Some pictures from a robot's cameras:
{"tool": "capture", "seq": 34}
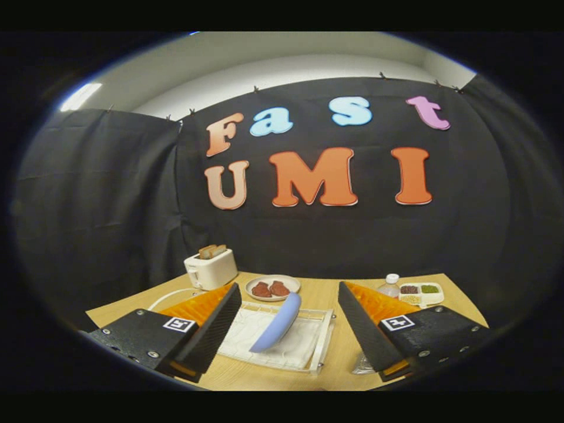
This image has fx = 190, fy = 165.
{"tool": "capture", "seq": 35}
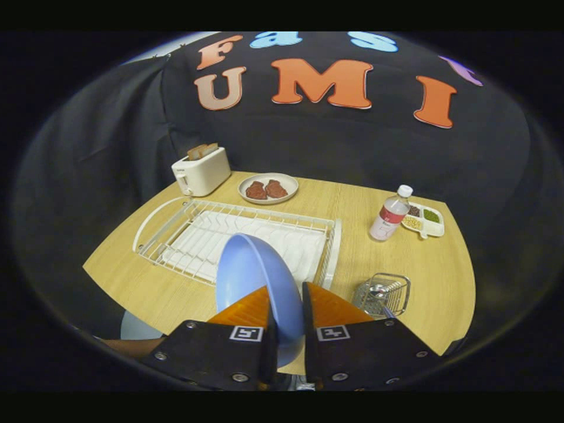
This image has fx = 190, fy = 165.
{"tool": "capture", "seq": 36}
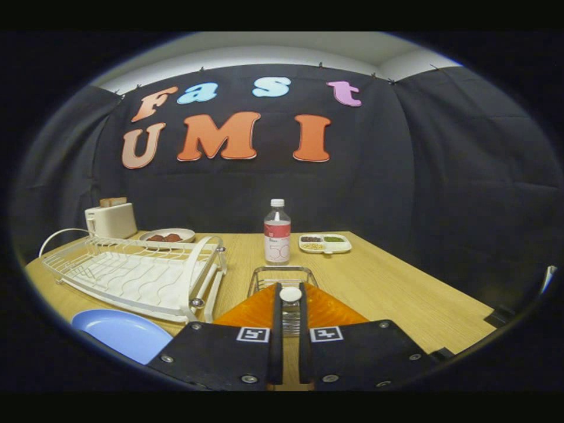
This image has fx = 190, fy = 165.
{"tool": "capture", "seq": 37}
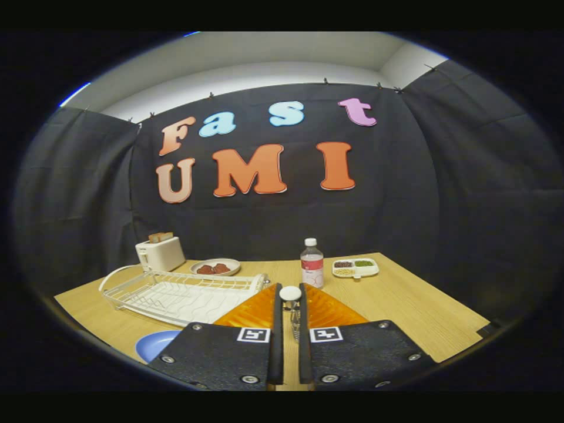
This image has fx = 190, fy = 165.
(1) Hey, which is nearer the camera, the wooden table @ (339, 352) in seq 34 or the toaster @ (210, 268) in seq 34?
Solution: wooden table
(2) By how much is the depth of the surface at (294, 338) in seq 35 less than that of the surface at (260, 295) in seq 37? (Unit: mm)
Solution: 23
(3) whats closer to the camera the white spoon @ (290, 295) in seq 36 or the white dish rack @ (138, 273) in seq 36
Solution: white spoon
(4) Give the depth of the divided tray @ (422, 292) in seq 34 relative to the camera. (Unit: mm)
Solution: 458
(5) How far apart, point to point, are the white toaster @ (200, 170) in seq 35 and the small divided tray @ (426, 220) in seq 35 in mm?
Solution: 742
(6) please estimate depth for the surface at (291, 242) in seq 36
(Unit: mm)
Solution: 609
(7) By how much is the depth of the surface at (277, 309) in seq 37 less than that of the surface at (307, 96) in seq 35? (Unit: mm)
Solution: 443
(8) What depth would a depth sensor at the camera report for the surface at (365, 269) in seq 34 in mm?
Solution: 704
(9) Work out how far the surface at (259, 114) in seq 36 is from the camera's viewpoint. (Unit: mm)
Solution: 706
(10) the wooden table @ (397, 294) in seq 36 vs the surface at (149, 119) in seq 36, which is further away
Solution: surface at (149, 119) in seq 36
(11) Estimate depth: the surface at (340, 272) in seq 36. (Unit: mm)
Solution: 396
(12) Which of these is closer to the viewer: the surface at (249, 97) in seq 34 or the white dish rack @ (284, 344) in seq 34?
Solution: white dish rack @ (284, 344) in seq 34
